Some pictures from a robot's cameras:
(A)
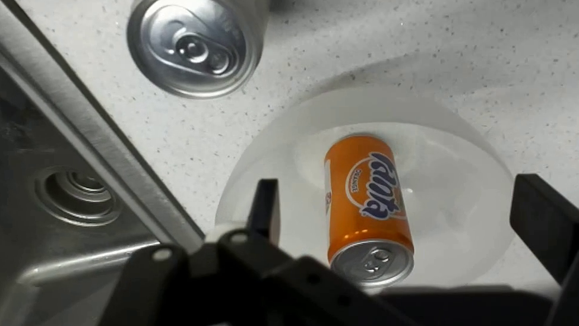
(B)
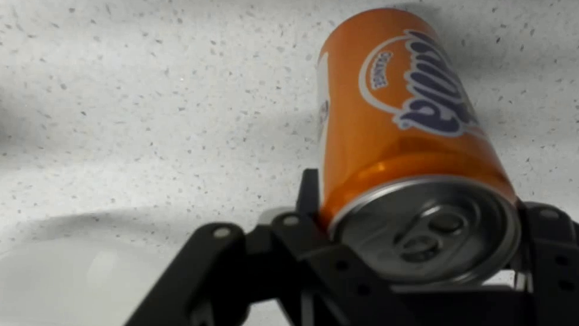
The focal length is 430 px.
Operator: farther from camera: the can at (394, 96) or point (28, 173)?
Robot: Of the can at (394, 96) and point (28, 173), the one with the larger depth is point (28, 173).
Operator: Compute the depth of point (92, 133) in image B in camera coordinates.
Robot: Measured from the camera, point (92, 133) in image B is 243 mm away.
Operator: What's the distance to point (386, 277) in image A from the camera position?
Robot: Along the camera's viewing axis, point (386, 277) in image A is 287 mm out.
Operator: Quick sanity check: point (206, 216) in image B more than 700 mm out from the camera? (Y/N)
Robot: N
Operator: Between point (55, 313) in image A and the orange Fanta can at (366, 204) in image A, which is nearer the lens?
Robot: The nearer to the camera, of the orange Fanta can at (366, 204) in image A and point (55, 313) in image A, is the orange Fanta can at (366, 204) in image A.
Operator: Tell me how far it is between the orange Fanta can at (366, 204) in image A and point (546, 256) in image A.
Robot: The straight-line distance between the orange Fanta can at (366, 204) in image A and point (546, 256) in image A is 153 mm.
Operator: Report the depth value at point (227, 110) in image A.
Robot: In camera coordinates, point (227, 110) in image A has a depth of 332 mm.
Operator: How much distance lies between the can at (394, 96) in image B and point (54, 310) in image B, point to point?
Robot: In the real scene, the can at (394, 96) in image B and point (54, 310) in image B are separated by 173 mm, point to point.
